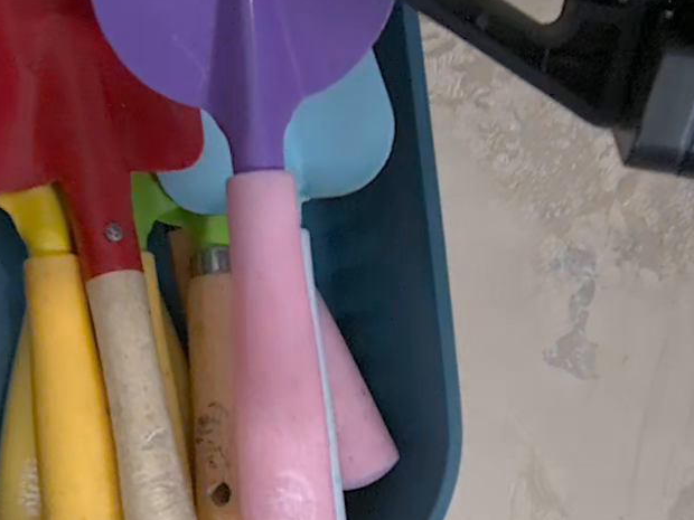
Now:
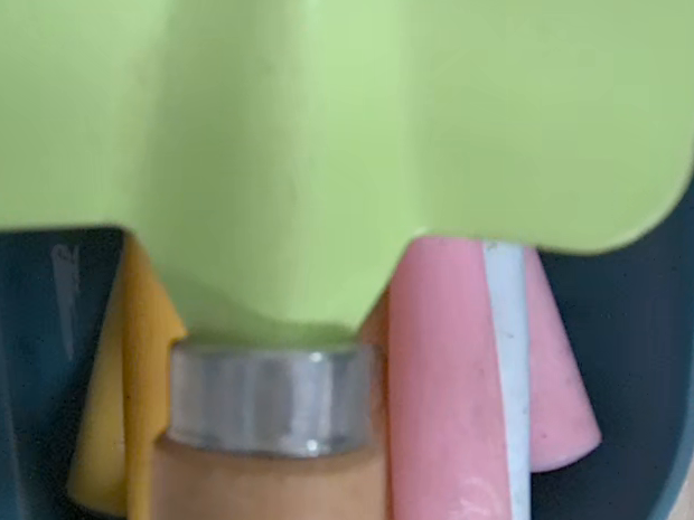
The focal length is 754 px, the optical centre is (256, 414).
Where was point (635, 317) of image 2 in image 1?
[413, 355]
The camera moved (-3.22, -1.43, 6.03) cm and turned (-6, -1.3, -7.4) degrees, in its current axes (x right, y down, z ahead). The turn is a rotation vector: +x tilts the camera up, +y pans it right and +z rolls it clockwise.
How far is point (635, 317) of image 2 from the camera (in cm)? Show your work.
Match in image 1: (413, 355)
Lens distortion: small
Corrected for the turn = (413, 355) rotated by (6, 1.3, 7.4) degrees = (445, 297)
Shift in x = 445 - 635 = -190 px
Pixels from centre = 445 - 256 = 189 px
Depth = (focal length * move right - pixels from centre * move ahead) / shift = (754 * (-3.22) - 189 * 6.03) / (-190) = (-2427.88 - 1139.67) / (-190) = -3567.55 / (-190) = 18.8 cm
